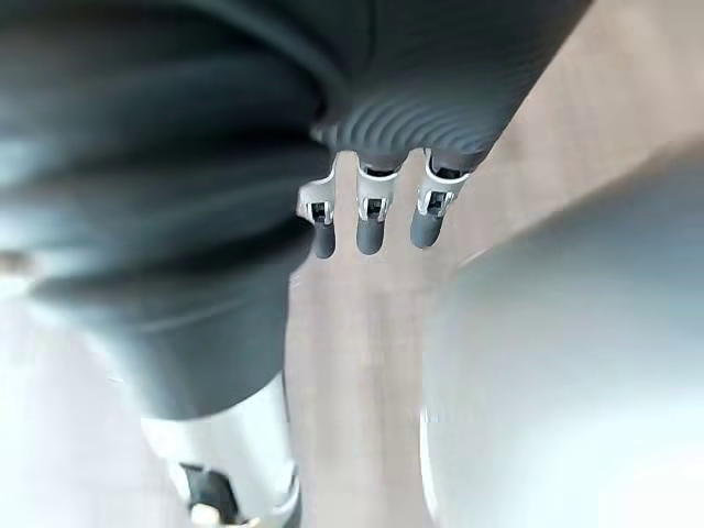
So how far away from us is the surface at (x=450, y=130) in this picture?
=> The depth is 73 millimeters.
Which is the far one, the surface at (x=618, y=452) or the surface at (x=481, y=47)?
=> The surface at (x=618, y=452), by depth.
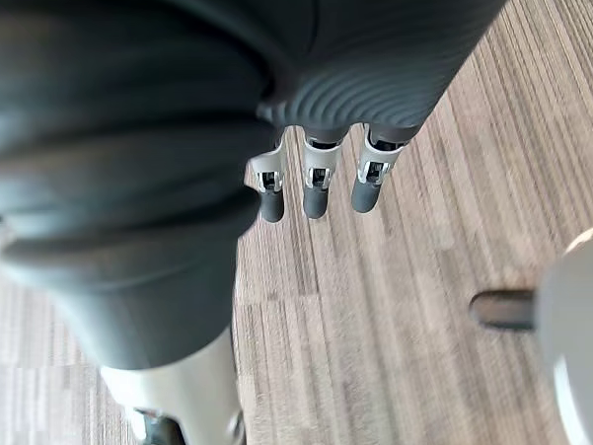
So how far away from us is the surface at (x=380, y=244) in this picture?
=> The depth is 585 millimeters.
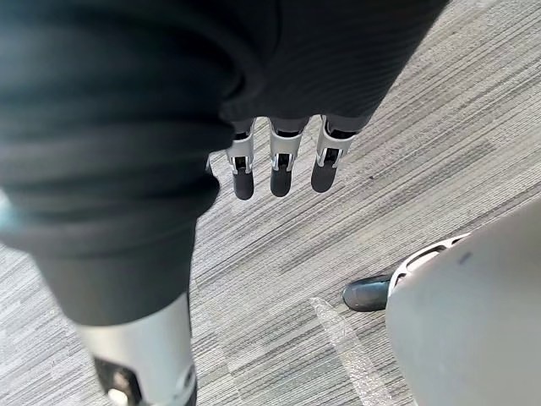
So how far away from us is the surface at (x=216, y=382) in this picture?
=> The depth is 632 millimeters.
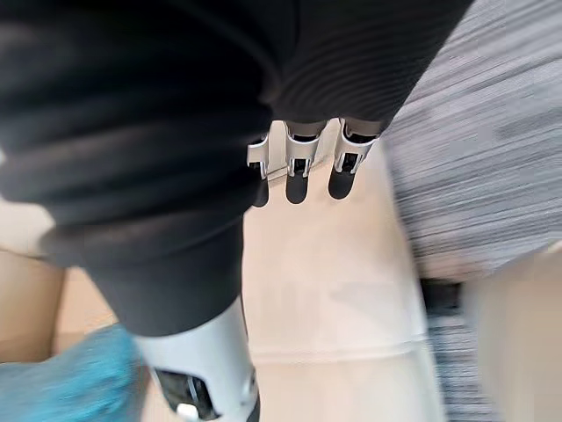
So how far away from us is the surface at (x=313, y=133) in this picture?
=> The depth is 142 millimeters.
